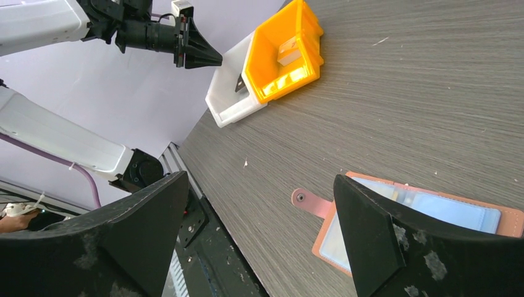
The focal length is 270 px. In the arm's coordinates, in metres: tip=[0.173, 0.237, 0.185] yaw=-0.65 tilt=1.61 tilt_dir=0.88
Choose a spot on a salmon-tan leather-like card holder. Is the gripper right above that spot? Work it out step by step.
Salmon-tan leather-like card holder: at (479, 216)
Spot straight below the gripper: (387, 264)
Gap right in the image ≈ 0.083 m
Gap up in the image ≈ 0.014 m
Image right, in the arm's axes = (cos(yaw), sin(yaw)) = (cos(-0.65), sin(-0.65)) = (0.796, -0.605)
Image up, in the arm's axes = (-sin(yaw), cos(yaw)) = (0.605, 0.796)
Move = gap right × image right + gap up × image up = 0.083 × (0.796, -0.605) + 0.014 × (0.605, 0.796) = (0.075, -0.039) m
Target = tip + move = (0.173, 0.237) + (0.075, -0.039) = (0.248, 0.198) m
Distance to move = √(0.075² + (-0.039)²) = 0.085 m
Lined up (within 0.02 m)? 0.085 ≥ 0.02, so no
